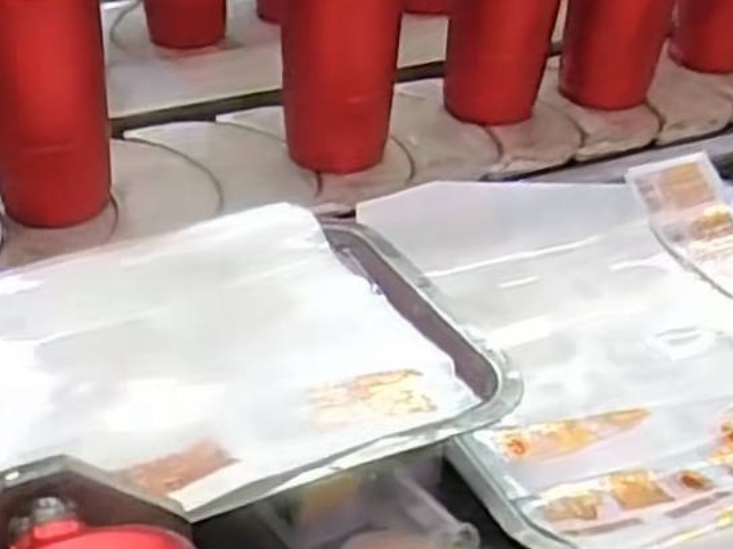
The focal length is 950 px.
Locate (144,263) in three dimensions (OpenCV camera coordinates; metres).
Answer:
(-0.129, -0.006, 0.541)

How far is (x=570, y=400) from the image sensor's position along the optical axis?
0.54 metres

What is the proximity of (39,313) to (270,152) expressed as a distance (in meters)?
0.27

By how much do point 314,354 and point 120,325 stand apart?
4.19 inches

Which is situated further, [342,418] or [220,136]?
[220,136]

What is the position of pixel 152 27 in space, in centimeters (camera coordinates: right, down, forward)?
(-20.1, -23.1, 87.3)

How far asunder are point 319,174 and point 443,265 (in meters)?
0.13

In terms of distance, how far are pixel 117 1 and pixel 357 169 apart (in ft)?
1.34

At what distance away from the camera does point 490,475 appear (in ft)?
1.56

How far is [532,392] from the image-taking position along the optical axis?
0.54m

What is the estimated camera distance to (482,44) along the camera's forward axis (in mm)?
742

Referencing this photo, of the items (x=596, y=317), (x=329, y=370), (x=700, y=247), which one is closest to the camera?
(x=329, y=370)

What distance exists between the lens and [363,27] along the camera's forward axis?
2.110 feet

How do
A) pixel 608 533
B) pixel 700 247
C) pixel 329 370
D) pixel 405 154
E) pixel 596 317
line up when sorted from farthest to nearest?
1. pixel 405 154
2. pixel 700 247
3. pixel 596 317
4. pixel 329 370
5. pixel 608 533

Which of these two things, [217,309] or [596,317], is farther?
[596,317]

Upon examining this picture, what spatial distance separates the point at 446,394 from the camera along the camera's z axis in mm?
458

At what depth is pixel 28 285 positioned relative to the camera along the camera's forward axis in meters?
0.52

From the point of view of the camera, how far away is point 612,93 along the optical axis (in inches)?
31.77

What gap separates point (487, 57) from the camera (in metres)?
0.74

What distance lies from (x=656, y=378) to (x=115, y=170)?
392 mm

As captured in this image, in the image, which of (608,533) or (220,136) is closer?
(608,533)

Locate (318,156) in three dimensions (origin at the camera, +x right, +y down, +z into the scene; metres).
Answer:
(-0.036, -0.087, 0.692)

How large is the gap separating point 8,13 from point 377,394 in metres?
0.32
